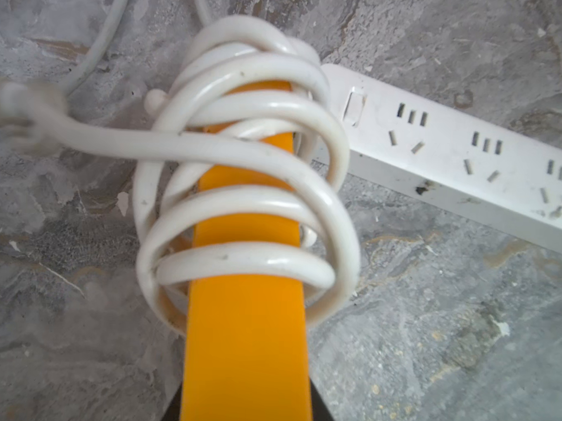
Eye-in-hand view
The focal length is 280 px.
<question>How far does the spot at pixel (486,170) lie from the point of view of this shot? Use a full sentence.</question>
<answer>The depth of the spot at pixel (486,170) is 15.9 centimetres.</answer>
<question>Find the distance between the spot at pixel (201,268) and the camera. Use a full sentence.</question>
<answer>Seen from the camera, the spot at pixel (201,268) lies at a depth of 6.5 centimetres.</answer>
<question>So how far away from us is the spot at pixel (72,240) in this picture? Use a full sentence.</question>
<answer>The spot at pixel (72,240) has a depth from the camera of 13.6 centimetres.</answer>
<question>I'd like the distance from the camera to the spot at pixel (271,119). Use a full sentence.</question>
<answer>The spot at pixel (271,119) has a depth from the camera of 7.9 centimetres.</answer>
<question>Could you estimate how far the spot at pixel (93,329) is from the camera? Use a full sentence.</question>
<answer>Measured from the camera, the spot at pixel (93,329) is 13.1 centimetres away.</answer>
<question>Work out how far the spot at pixel (413,89) is from the spot at pixel (201,268). Use a full sentence.</question>
<answer>The real-world distance between the spot at pixel (413,89) and the spot at pixel (201,268) is approximately 17.7 centimetres.</answer>
